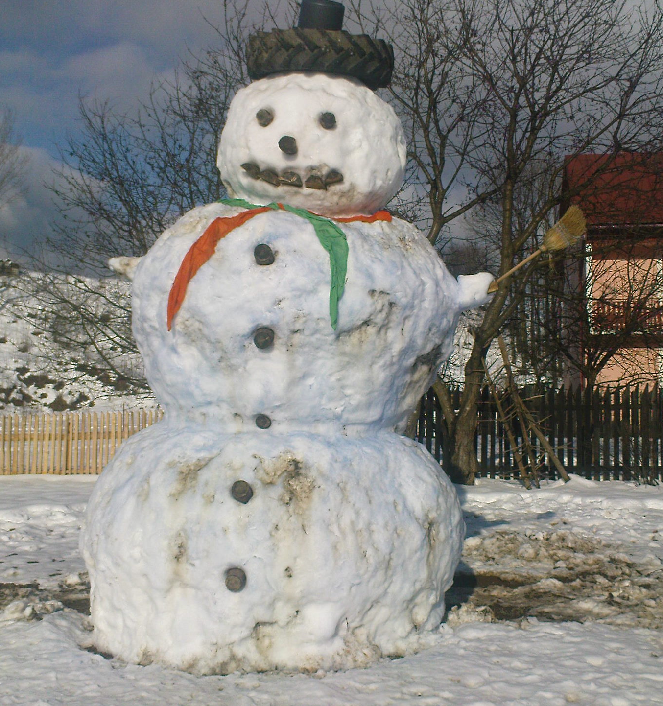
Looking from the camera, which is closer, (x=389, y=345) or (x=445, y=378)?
(x=389, y=345)

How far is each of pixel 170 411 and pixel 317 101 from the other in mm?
1787

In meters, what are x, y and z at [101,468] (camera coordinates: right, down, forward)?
(-3.89, 1.95, 12.53)

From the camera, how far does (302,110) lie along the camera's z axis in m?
3.80

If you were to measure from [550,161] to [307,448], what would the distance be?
9184 mm

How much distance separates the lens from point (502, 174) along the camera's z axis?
37.3ft

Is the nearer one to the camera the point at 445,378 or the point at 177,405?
the point at 177,405

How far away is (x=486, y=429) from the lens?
1111cm

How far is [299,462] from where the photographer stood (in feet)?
11.5

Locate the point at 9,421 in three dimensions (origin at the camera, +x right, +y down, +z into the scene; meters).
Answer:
(-5.49, 1.17, 12.61)

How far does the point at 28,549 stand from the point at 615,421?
838 centimetres

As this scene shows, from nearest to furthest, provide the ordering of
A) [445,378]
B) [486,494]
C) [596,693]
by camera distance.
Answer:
[596,693] → [486,494] → [445,378]

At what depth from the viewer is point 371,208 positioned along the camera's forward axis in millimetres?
4098

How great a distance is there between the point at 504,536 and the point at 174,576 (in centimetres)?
394

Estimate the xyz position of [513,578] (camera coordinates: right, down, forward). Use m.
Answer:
(1.36, 1.68, 5.47)

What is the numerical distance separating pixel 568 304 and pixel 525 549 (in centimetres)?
803

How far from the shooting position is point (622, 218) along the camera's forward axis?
41.8 ft

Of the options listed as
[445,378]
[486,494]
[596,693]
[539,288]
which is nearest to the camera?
[596,693]

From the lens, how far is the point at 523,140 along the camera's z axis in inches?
419

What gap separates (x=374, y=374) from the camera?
3744 millimetres

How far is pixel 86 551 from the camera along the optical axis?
3.80 metres

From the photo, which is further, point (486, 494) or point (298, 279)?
point (486, 494)

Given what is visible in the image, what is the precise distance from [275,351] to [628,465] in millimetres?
8917
